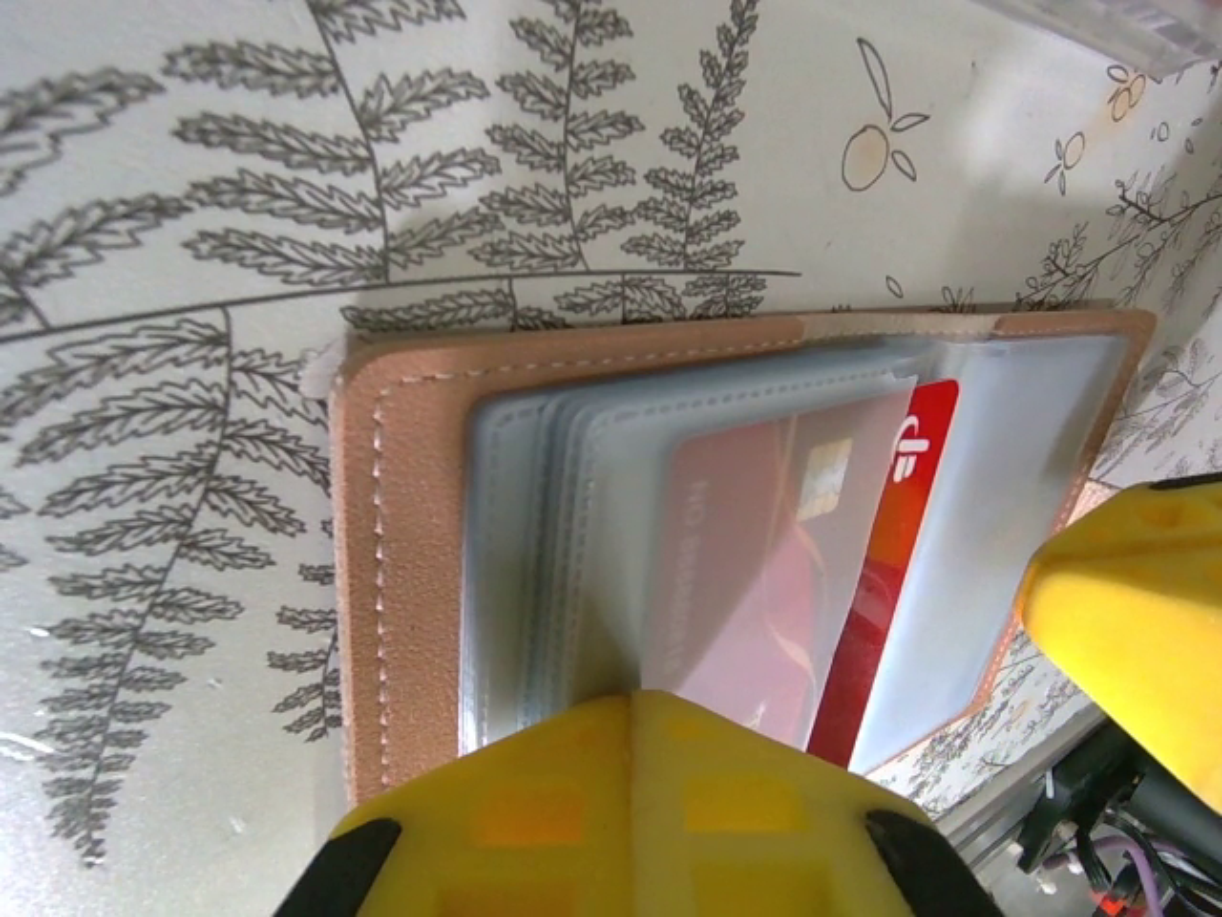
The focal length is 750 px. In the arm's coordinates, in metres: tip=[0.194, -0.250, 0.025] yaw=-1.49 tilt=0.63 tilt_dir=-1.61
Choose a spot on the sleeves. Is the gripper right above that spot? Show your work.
Sleeves: pixel (575, 554)
Where the gripper would land: (574, 670)
Error right in the image ≈ -0.005 m
Error up in the image ≈ 0.029 m
Image right, in the arm's axes = (cos(yaw), sin(yaw)) = (cos(-1.49), sin(-1.49)) = (0.081, -0.997)
Image up, in the arm's axes = (-sin(yaw), cos(yaw)) = (0.997, 0.081)
Move = error right · image right + error up · image up = -0.005 · (0.081, -0.997) + 0.029 · (0.997, 0.081) = (0.029, 0.007) m
Goal = tip + move = (0.194, -0.250) + (0.029, 0.007) = (0.223, -0.243) m
Distance to move = √(0.029² + 0.007²) = 0.030 m
Lined up (within 0.02 m)? 0.030 ≥ 0.02, so no
